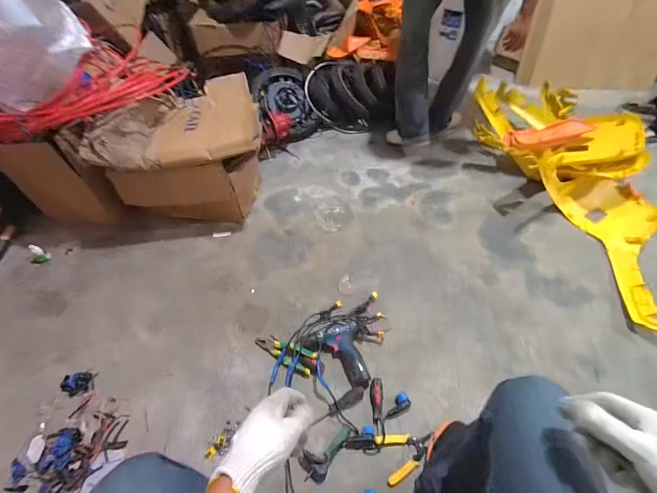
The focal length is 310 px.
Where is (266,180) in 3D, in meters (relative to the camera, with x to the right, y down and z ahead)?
(-0.283, -0.301, 1.433)

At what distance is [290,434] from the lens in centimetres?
40.5

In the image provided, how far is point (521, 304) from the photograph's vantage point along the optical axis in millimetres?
1056

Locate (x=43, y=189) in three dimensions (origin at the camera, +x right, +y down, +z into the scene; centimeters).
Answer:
(-111.9, -22.5, 123.5)

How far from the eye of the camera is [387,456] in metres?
0.796

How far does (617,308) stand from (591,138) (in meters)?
0.731

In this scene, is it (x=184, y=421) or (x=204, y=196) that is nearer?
(x=184, y=421)

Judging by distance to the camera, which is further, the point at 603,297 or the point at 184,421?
the point at 603,297

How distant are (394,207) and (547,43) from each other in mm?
1516

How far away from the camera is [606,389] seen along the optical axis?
88.7cm

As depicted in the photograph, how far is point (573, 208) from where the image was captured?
1274mm

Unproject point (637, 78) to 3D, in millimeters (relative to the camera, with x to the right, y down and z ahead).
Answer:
(1639, -891, 1666)

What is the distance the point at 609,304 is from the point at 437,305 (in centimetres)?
56.5

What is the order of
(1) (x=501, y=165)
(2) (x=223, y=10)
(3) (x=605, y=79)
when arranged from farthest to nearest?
(3) (x=605, y=79) > (2) (x=223, y=10) > (1) (x=501, y=165)

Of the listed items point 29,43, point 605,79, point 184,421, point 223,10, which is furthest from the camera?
point 605,79

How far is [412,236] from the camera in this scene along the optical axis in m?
1.240

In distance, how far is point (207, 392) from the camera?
2.996 feet

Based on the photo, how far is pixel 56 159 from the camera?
1105mm

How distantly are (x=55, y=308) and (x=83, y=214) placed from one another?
363mm

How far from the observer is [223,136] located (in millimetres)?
1090

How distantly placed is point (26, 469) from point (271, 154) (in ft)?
4.515

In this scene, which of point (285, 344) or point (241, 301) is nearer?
point (285, 344)

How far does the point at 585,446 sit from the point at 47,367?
1.418 meters
